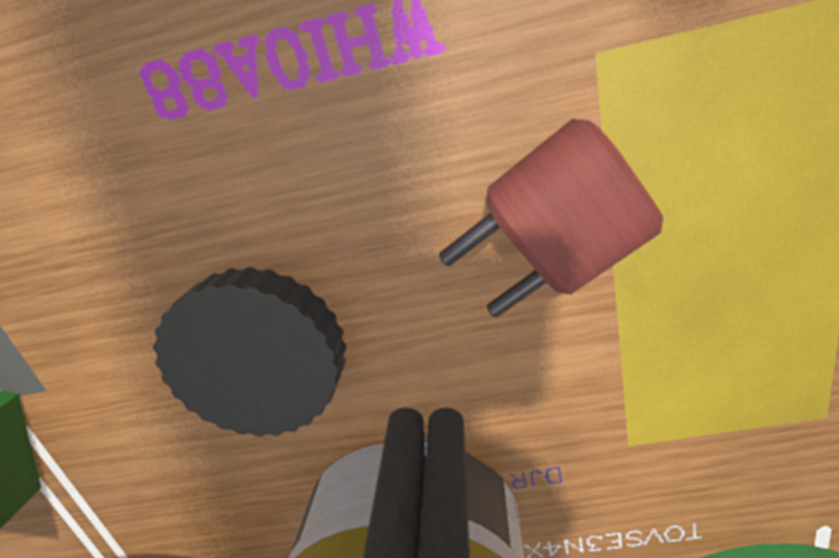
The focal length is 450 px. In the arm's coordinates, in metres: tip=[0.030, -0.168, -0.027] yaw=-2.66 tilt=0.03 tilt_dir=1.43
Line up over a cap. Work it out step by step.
Cap: at (251, 352)
Spot straight below the gripper: (436, 325)
Error right in the picture ≈ -0.050 m
Error up in the picture ≈ -0.003 m
Picture right, in the arm's axes = (cos(yaw), sin(yaw)) = (cos(-2.66), sin(-2.66)) = (-0.886, -0.463)
Picture up, in the arm's axes = (-sin(yaw), cos(yaw)) = (0.463, -0.886)
Move = error right × picture right + error up × picture up = -0.050 × (-0.886, -0.463) + (-0.003) × (0.463, -0.886) = (0.043, 0.026) m
New position = tip + move = (0.030, -0.168) + (0.043, 0.026) = (0.073, -0.142) m
Length of the move = √(0.043² + 0.026²) = 0.050 m
Already lined up (within 0.02 m)? 0.050 ≥ 0.02, so no
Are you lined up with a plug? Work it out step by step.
Plug: at (564, 213)
Spot straight below the gripper: (436, 325)
Error right in the picture ≈ 0.028 m
Error up in the picture ≈ 0.042 m
Picture right, in the arm's axes = (cos(yaw), sin(yaw)) = (cos(-2.66), sin(-2.66)) = (-0.886, -0.463)
Picture up, in the arm's axes = (-sin(yaw), cos(yaw)) = (0.463, -0.886)
Move = error right × picture right + error up × picture up = 0.028 × (-0.886, -0.463) + 0.042 × (0.463, -0.886) = (-0.005, -0.050) m
New position = tip + move = (0.030, -0.168) + (-0.005, -0.050) = (0.025, -0.218) m
Length of the move = √((-0.005)² + (-0.050)²) = 0.050 m
Lined up (within 0.02 m)? 0.050 ≥ 0.02, so no
